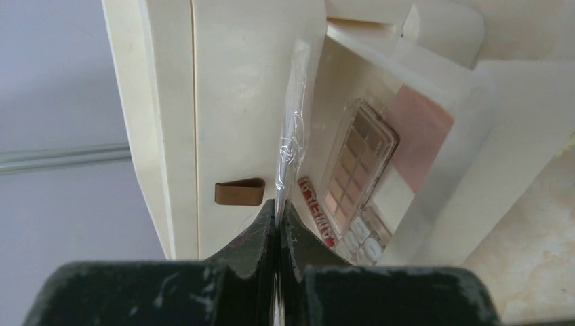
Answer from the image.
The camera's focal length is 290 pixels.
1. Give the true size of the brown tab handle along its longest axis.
3.6 cm.
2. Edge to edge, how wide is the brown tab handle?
2.0 cm.
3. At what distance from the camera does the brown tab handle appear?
21.8 cm.
